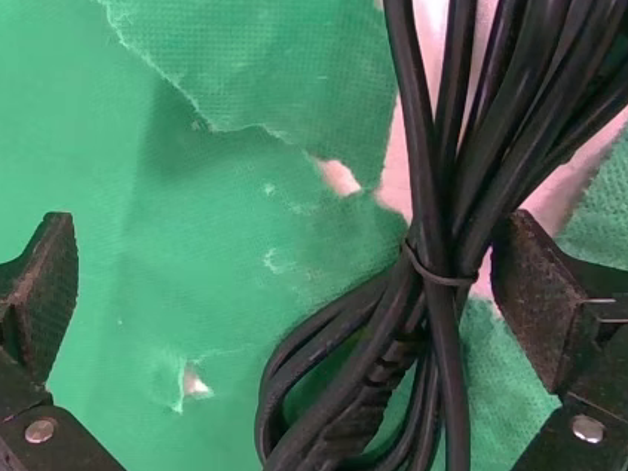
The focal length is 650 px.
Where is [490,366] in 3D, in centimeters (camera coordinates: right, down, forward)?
(4.7, 3.5, 18.4)

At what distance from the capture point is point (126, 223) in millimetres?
215

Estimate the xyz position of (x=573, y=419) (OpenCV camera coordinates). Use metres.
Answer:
(0.034, 0.025, 0.092)

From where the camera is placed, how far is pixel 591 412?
9.4cm

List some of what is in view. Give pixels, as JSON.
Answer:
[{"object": "power cord", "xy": [446, 207]}]

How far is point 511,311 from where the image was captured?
154 mm

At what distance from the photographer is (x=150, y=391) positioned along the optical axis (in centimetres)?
23.5

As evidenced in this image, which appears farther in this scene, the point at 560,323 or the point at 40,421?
the point at 560,323

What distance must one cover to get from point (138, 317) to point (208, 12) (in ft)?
0.364

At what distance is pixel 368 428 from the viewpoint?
0.184 metres

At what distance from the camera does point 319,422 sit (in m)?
0.179

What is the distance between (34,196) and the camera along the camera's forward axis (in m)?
0.227

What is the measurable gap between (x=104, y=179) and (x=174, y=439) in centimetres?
10.0

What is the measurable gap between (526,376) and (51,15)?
6.95 inches

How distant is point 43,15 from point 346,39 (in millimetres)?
101

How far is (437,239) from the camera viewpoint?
0.149m

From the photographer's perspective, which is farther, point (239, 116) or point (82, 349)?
point (82, 349)

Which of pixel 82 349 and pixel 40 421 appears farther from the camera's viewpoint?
pixel 82 349
